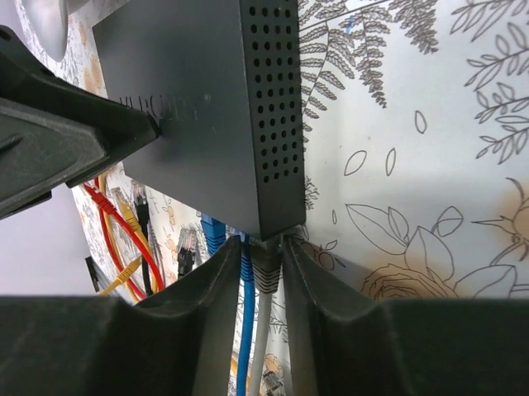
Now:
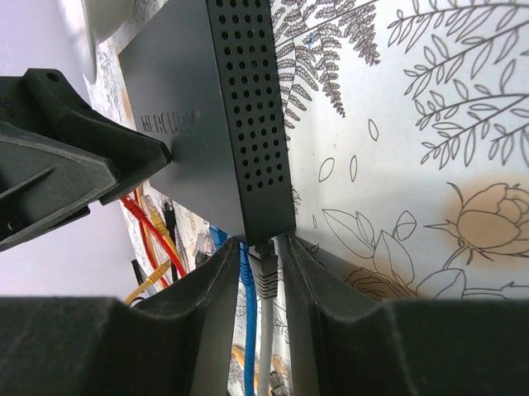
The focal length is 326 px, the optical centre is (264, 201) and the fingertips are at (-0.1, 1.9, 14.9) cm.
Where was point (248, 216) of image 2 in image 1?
[262, 209]
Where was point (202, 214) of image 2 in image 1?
[195, 206]
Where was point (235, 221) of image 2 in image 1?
[243, 214]
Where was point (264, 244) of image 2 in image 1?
[272, 239]
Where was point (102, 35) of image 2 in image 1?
[73, 4]
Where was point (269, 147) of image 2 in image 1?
[287, 136]
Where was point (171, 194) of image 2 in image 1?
[155, 183]
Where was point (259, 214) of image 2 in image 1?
[272, 208]
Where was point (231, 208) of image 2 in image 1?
[240, 200]
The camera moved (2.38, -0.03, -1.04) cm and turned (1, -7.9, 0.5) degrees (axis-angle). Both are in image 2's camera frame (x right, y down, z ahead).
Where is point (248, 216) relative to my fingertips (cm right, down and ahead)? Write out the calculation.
Match in image 1: (262, 209)
Lens distortion: small
Corrected for the turn = (262, 209) rotated by (-1, 7.9, -0.5) degrees = (307, 215)
Shift in x = 307 − 248 = 59 px
Pixels from centre = 307 − 264 = 43 px
Depth = (focal length × move right − pixels from centre × move ahead) / shift = (326 × 2.38 − 43 × (-1.04)) / 59 = (775.88 − (-44.72)) / 59 = 820.6 / 59 = 13.9 cm
Right of the camera = (x − centre x) × depth / focal length = (248 − 264) × 13.9 / 326 = -0.7 cm
Down from the camera = (y − centre y) × depth / focal length = (216 − 201) × 13.9 / 326 = 0.6 cm
Offset = (right, down, depth) − fingertips = (-0.7, 0.6, 13.9) − (-0.1, 1.9, 14.9) = (-0.6, -1.3, -1.0) cm
Between the fingers? maybe
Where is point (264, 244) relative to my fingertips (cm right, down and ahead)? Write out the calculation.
Match in image 1: (272, 239)
Lens distortion: small
Corrected for the turn = (272, 239) rotated by (-1, 7.9, -0.5) degrees = (318, 245)
Shift in x = 318 − 264 = 54 px
Pixels from centre = 318 − 264 = 54 px
Depth = (focal length × move right − pixels from centre × move ahead) / shift = (326 × 2.38 − 54 × (-1.04)) / 54 = (775.88 − (-56.16)) / 54 = 832.04 / 54 = 15.4 cm
Right of the camera = (x − centre x) × depth / focal length = (264 − 264) × 15.4 / 326 = 0.0 cm
Down from the camera = (y − centre y) × depth / focal length = (244 − 201) × 15.4 / 326 = 2.0 cm
Offset = (right, down, depth) − fingertips = (0.0, 2.0, 15.4) − (-0.1, 1.9, 14.9) = (0.1, 0.1, 0.5) cm
Between the fingers? yes
